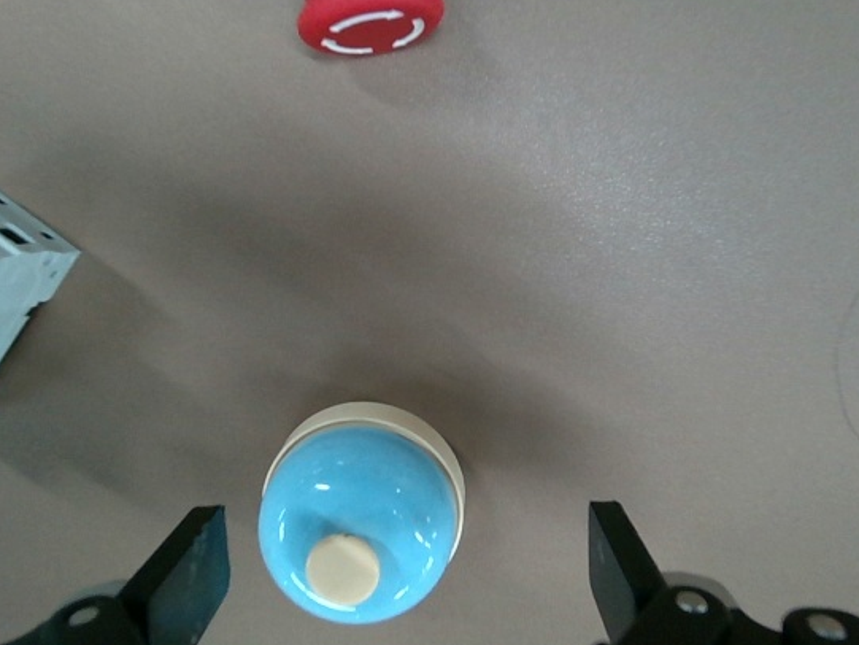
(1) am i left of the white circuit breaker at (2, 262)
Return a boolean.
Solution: False
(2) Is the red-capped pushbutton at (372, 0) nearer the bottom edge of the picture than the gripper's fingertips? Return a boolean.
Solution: False
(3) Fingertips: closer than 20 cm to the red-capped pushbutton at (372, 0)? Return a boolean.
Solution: True
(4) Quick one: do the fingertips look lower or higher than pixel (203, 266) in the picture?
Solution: Lower
